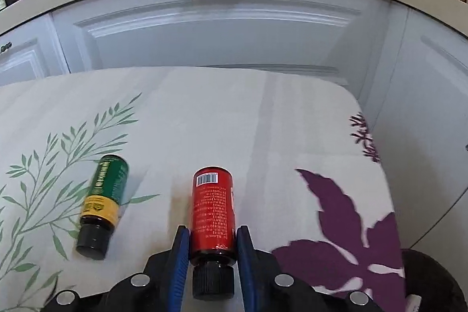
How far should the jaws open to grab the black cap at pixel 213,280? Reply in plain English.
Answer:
I'd put it at 1.9 cm.
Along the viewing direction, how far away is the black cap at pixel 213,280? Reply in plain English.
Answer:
Approximately 10.1 cm.
